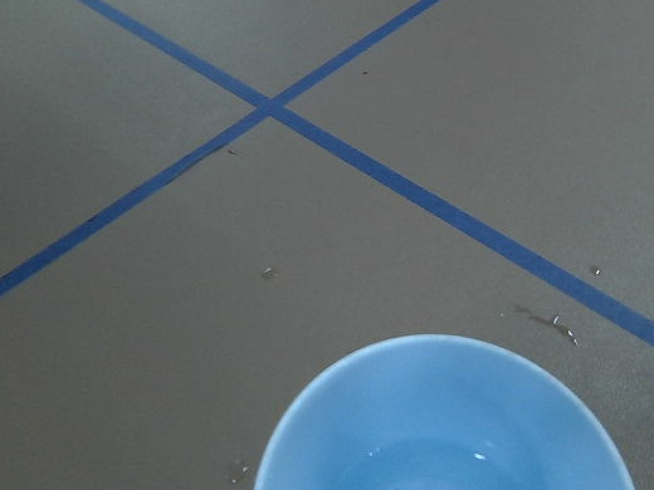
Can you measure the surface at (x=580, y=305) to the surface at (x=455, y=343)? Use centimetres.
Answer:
12.0 centimeters
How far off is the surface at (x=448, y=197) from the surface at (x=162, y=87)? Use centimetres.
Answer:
18.6 centimeters
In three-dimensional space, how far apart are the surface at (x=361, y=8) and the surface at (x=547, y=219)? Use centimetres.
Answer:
20.5 centimeters
